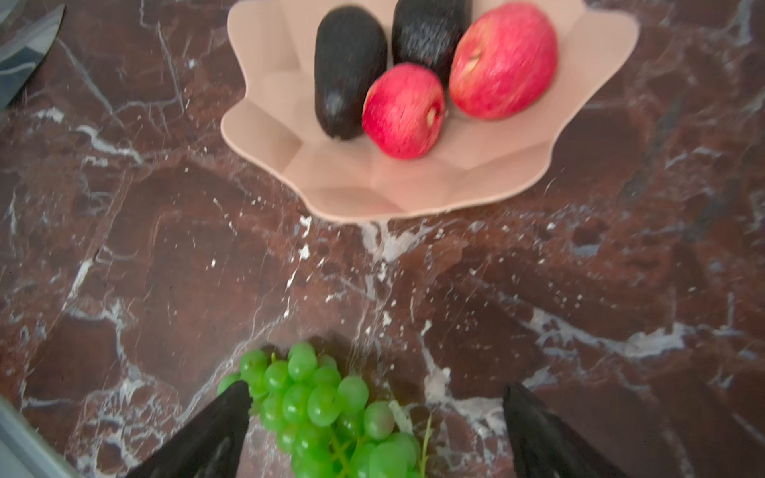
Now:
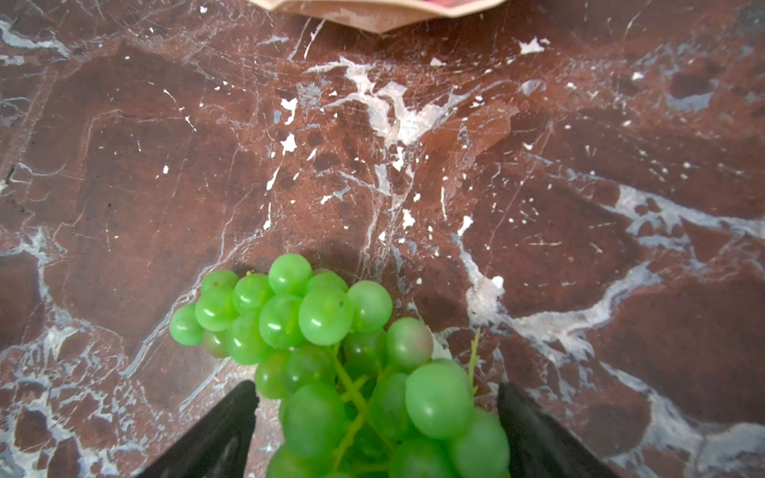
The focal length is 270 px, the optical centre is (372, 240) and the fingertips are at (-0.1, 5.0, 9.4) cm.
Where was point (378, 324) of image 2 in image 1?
[358, 408]
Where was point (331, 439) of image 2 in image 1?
out of view
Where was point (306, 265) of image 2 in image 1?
[313, 359]
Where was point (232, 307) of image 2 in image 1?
[263, 385]
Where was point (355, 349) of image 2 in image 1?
[343, 422]
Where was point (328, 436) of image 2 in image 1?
out of view
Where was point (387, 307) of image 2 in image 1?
[365, 396]
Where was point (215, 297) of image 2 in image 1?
[250, 375]
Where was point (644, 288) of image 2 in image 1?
[545, 385]
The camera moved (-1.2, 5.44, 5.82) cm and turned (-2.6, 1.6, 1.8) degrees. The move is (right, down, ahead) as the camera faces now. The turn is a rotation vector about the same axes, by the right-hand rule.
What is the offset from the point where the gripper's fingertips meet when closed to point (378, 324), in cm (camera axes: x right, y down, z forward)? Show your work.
Match in image 1: (358, 408)
Lens distortion: small, but non-square pixels can throw off triangulation
Estimated depth ≈ 10.0 cm
Right of the camera ≈ 0.2 cm
Down from the camera ≈ 2.9 cm
From the fingertips = (right, down, depth) - fingertips = (0.2, 2.9, 10.0) - (-0.1, 5.0, 9.4) = (0.3, -2.1, 0.6) cm
Would closing now pinch that exact spot? maybe
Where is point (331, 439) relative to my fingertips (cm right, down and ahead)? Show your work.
Match in image 1: out of view, so can't triangulate
Estimated depth ≈ 7.8 cm
Right of the camera ≈ -1.2 cm
Down from the camera ≈ 5.4 cm
From the fingertips = (right, down, depth) - fingertips = (-1.2, 5.4, 7.8) - (-0.1, 5.0, 9.4) = (-1.1, 0.4, -1.6) cm
Would closing now pinch that exact spot? yes
